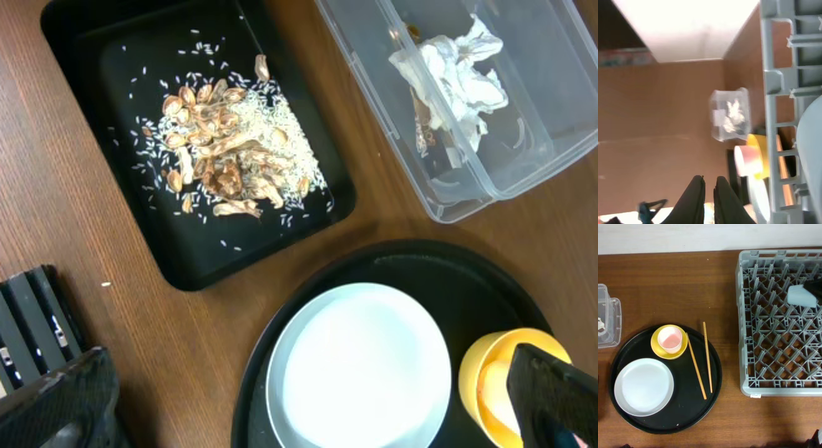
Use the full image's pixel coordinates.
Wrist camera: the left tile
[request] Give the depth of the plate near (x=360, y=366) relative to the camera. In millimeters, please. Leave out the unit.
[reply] 397
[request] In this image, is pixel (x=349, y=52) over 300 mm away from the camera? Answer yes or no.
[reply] Yes.
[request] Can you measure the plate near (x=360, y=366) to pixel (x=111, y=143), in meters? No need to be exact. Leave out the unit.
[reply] 0.31
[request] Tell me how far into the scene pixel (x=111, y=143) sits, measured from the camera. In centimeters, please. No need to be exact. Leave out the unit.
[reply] 37
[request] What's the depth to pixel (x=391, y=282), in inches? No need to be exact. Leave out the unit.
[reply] 16
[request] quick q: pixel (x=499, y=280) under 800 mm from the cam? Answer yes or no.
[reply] Yes.
